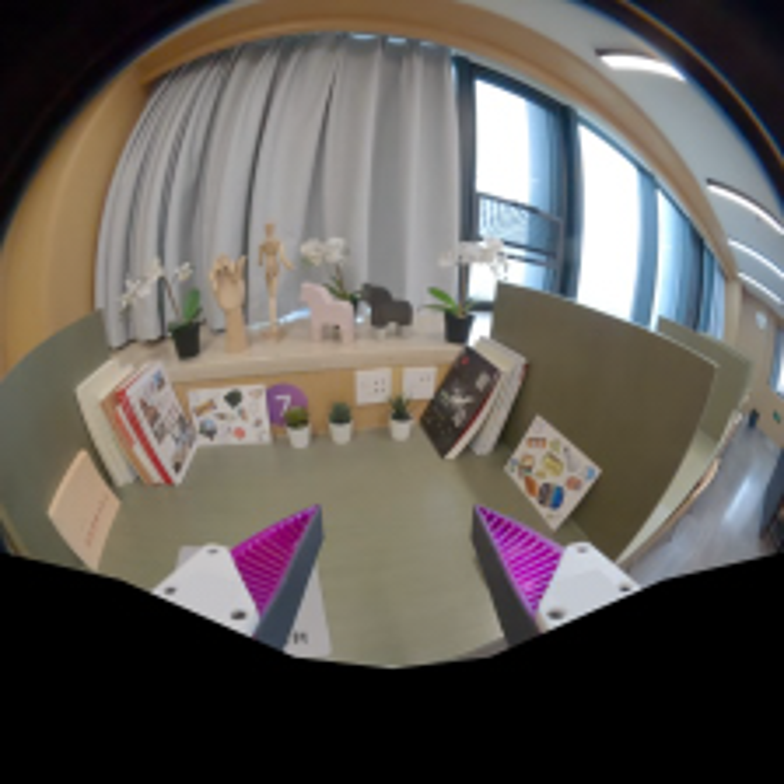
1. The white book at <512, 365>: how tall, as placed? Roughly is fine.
23 cm
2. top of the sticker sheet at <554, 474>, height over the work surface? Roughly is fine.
12 cm
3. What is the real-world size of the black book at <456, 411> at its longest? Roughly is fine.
23 cm
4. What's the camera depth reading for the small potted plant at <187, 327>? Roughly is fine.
62 cm
